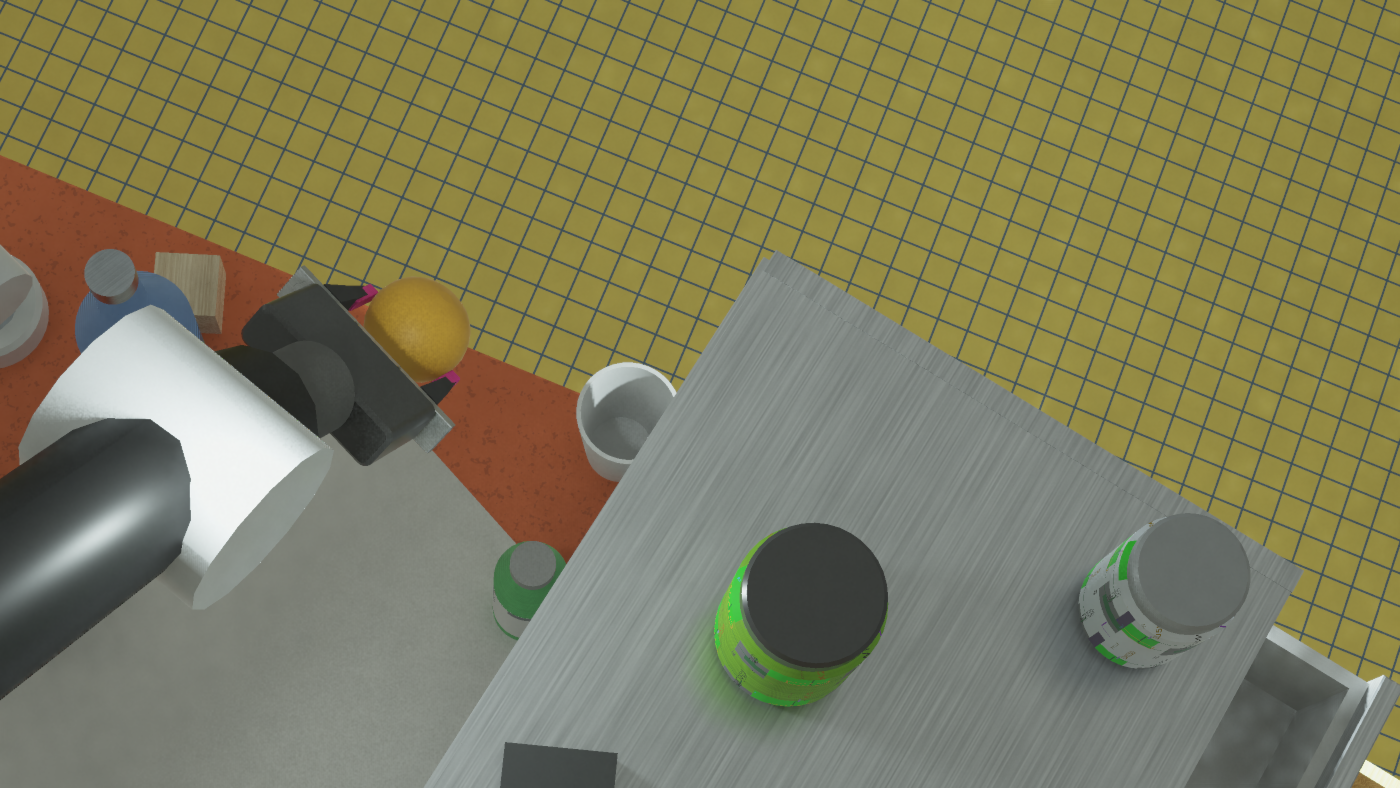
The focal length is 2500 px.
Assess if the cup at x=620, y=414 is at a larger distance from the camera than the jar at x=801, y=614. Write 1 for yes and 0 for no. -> 1
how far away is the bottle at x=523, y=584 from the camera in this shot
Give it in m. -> 1.62
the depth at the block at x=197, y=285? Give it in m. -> 1.77
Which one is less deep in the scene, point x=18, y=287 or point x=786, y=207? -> point x=18, y=287
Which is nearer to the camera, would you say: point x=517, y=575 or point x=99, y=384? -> point x=99, y=384
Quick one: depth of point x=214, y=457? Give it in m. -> 1.16
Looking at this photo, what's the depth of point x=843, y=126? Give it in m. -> 2.86
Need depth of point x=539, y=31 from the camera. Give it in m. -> 2.85
